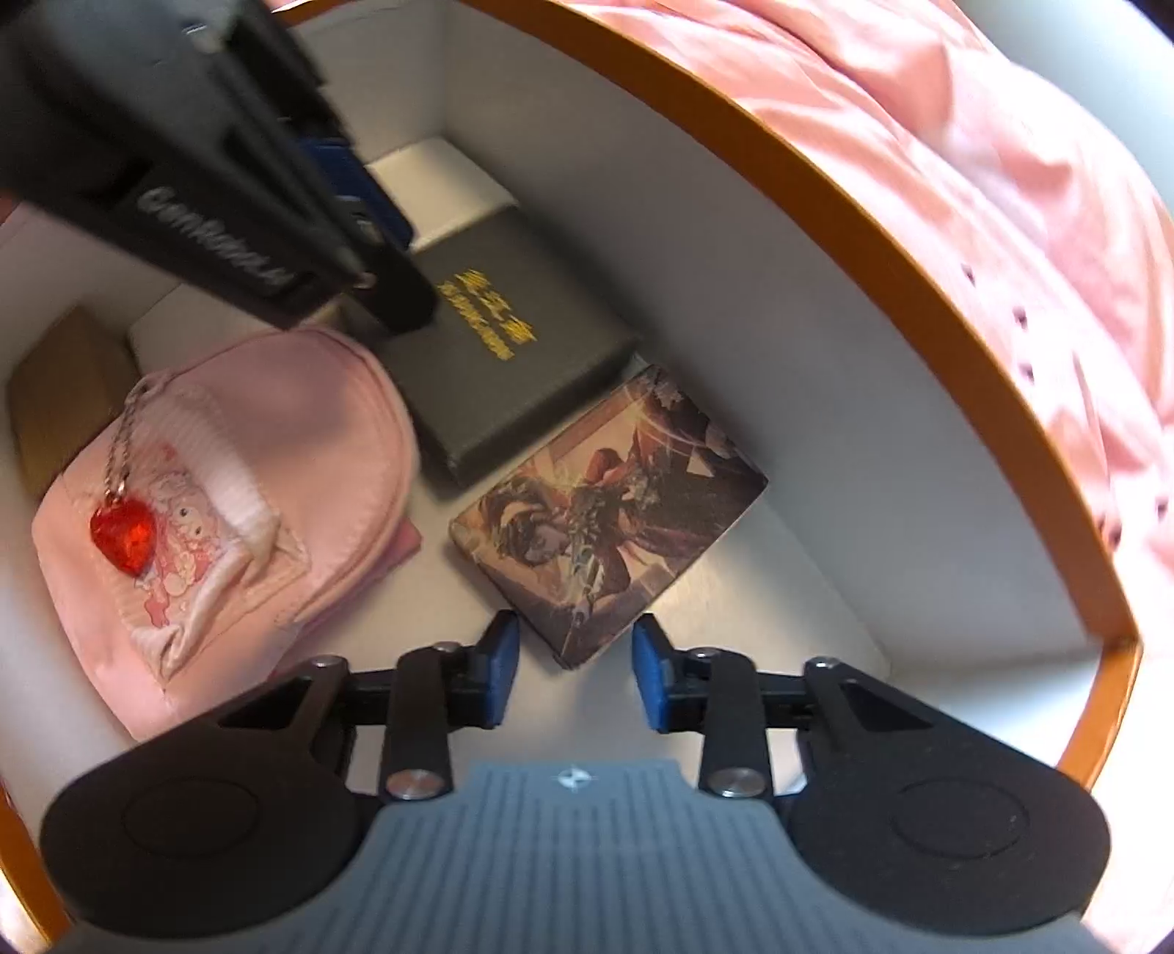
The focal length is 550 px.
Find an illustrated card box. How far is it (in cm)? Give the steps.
Location: (610, 514)
Endpoints: (548, 442), (672, 583)
Apparent span = sqrt((672 - 548)^2 + (583 - 442)^2) = 188 px
Physical span: about 5.1 cm
Distance from the camera = focal length * physical span / apparent span = 550 * 5.1 / 188 = 14.9 cm
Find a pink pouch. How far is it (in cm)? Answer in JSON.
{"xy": [243, 500], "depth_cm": 11.8}
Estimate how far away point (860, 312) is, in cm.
11.6
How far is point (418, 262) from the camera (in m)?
0.172
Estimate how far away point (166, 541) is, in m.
0.116
